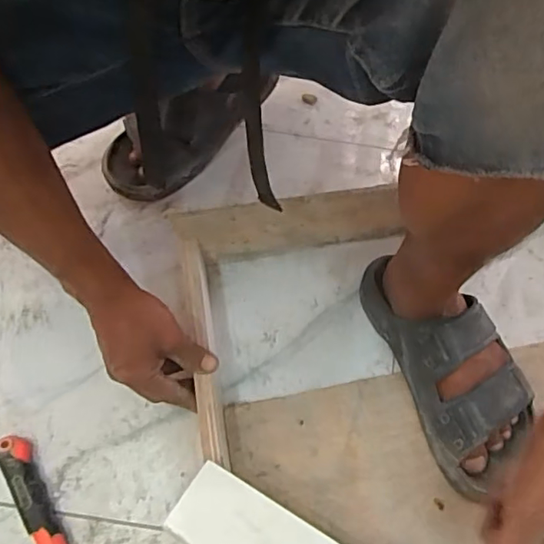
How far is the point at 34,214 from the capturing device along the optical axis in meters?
0.406

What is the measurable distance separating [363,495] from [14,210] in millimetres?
365

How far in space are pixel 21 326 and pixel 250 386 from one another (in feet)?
0.817

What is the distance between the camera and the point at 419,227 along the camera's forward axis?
0.349 m

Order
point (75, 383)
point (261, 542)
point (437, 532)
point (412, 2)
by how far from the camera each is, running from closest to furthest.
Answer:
point (412, 2), point (261, 542), point (437, 532), point (75, 383)

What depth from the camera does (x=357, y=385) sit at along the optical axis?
0.533 metres

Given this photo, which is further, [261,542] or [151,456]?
[151,456]

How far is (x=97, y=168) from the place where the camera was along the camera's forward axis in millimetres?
709

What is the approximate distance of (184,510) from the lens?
42.1 centimetres

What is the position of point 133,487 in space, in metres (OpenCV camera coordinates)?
(-0.124, 0.200, 0.505)

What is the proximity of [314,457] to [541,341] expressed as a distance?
28.0cm

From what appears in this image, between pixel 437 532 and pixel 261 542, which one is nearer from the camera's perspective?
pixel 261 542

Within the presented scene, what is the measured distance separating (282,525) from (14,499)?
24.2 cm

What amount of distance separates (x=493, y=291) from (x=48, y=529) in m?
0.497

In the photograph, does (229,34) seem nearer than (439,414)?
Yes

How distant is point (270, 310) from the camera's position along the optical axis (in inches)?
23.43

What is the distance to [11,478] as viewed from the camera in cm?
49.9

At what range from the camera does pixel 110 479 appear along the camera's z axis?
511 millimetres

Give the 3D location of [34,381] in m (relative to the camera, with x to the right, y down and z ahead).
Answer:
(-0.232, 0.111, 0.567)

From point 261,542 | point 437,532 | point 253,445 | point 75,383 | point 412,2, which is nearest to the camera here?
point 412,2

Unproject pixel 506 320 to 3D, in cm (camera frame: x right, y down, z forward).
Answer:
(26.4, 5.6, 56.5)

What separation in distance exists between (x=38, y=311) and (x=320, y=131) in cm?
42.2

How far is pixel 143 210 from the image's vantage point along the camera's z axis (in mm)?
672
